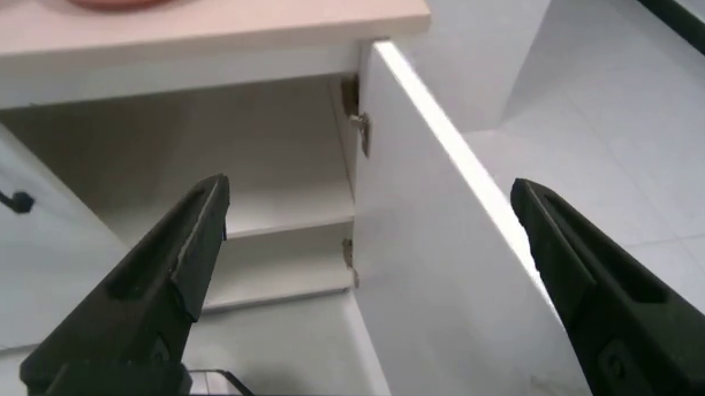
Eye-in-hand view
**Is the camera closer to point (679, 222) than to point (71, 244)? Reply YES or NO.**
NO

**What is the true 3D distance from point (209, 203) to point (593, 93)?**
158.9 centimeters

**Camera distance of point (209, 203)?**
10.3 centimeters

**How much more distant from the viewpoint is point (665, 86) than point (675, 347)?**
130.6 centimeters

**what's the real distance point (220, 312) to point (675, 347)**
96.3 centimeters

